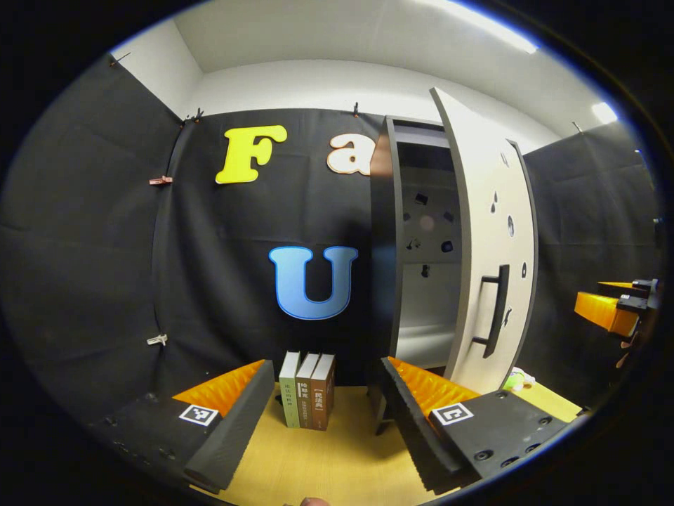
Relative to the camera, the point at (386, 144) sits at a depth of 45.7 centimetres.
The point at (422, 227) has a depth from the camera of 73.7 centimetres.
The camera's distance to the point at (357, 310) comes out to 87.2 centimetres.
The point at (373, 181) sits 67.3 centimetres from the camera.
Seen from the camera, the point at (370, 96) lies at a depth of 91.6 centimetres.
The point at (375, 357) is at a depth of 51.9 centimetres.
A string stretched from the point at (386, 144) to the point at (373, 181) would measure 21.8 centimetres.
